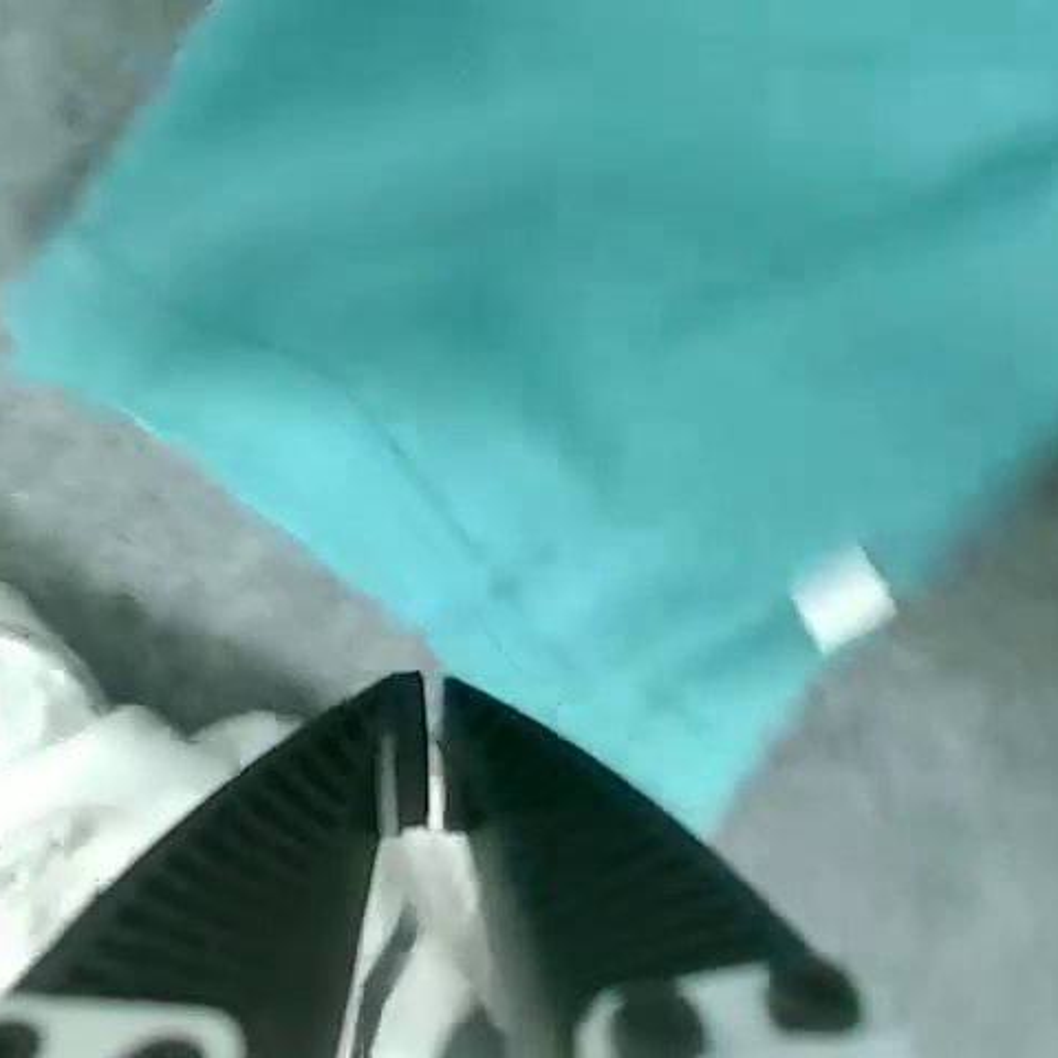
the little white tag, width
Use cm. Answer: 1.6 centimeters
